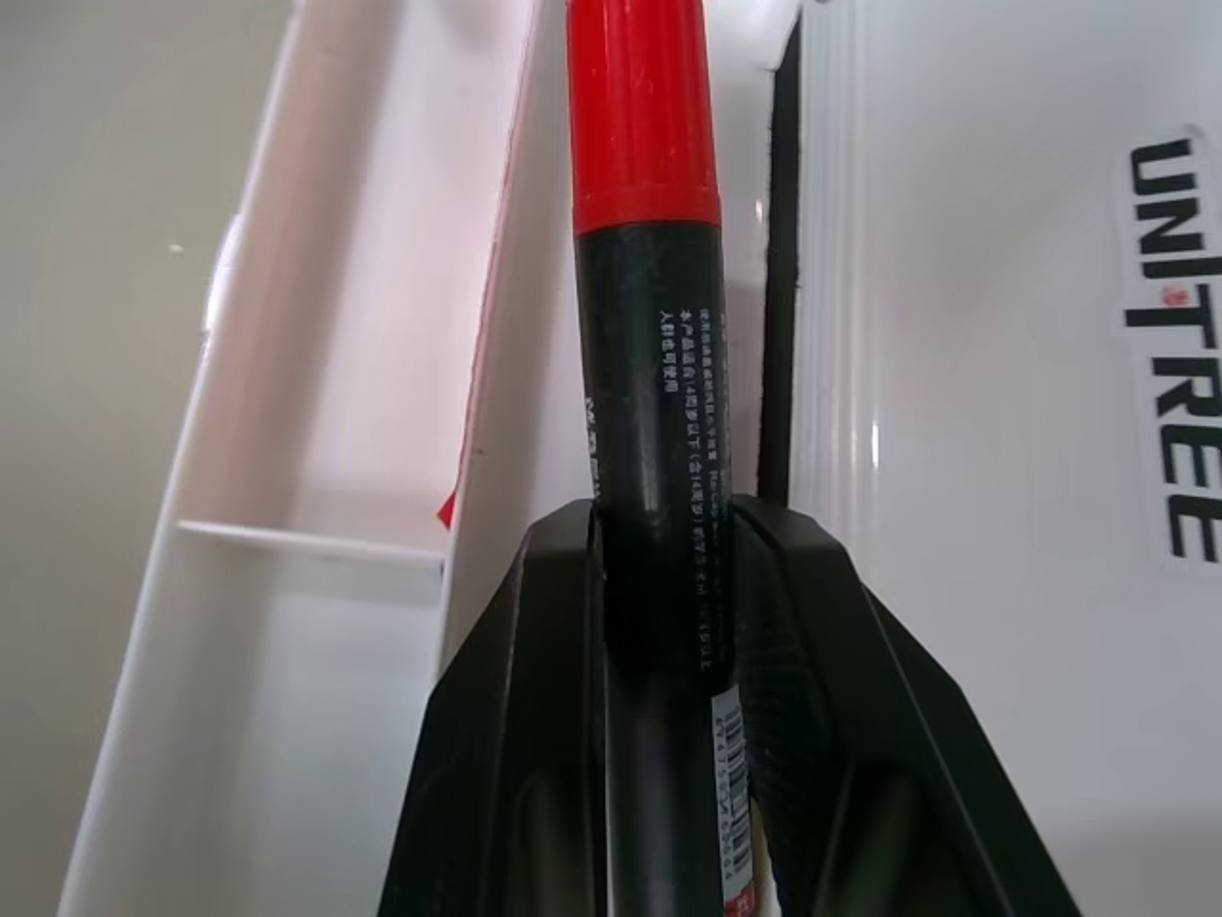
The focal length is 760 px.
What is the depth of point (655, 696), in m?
0.091
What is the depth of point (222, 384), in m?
0.121
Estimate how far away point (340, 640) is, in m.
0.115
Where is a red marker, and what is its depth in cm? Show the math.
Position in the image: (650, 384)
Edges: (590, 461), (727, 455)
Size in pixels = sqrt((727 - 590)^2 + (461 - 455)^2) = 137 px
True size ≈ 1.7 cm
Depth = focal length * true size / size in pixels = 760 * 1.7 / 137 = 9.4 cm
